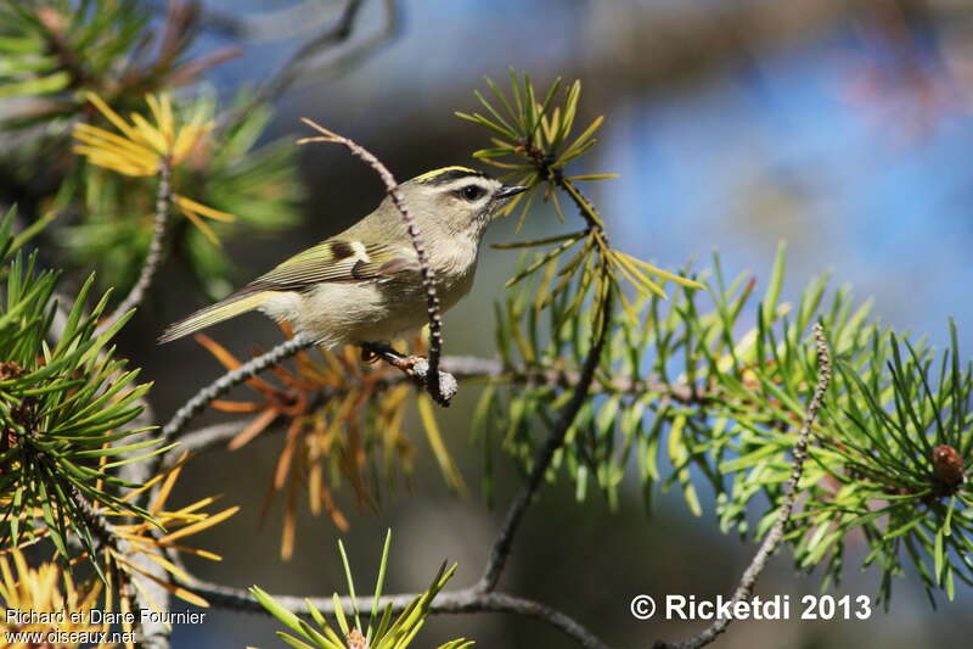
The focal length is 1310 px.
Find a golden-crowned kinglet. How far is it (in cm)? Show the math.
Position in the image: (375, 266)
Endpoints: (159, 339), (524, 189)
Size in pixels = sqrt((524 - 159)^2 + (339 - 189)^2) = 395 px
Physical size ≈ 10.7 cm
Depth = focal length * physical size / size in pixels = 1310 * 10.7 / 395 = 35.5 cm
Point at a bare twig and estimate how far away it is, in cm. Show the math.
Position in the image: (416, 244)
Endpoints: (304, 117), (448, 404)
Size in pixels = sqrt((448 - 304)^2 + (404 - 117)^2) = 321 px
Physical size ≈ 6.2 cm
Depth = focal length * physical size / size in pixels = 1310 * 6.2 / 321 = 25.3 cm
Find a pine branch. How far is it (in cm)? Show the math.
Position in the image: (544, 458)
Endpoints: (483, 592), (609, 292)
Size in pixels = sqrt((609 - 483)^2 + (592 - 292)^2) = 325 px
Physical size ≈ 6.7 cm
Depth = focal length * physical size / size in pixels = 1310 * 6.7 / 325 = 27.0 cm
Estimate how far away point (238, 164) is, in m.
0.367
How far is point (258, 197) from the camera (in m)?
0.373
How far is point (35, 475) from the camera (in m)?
0.236
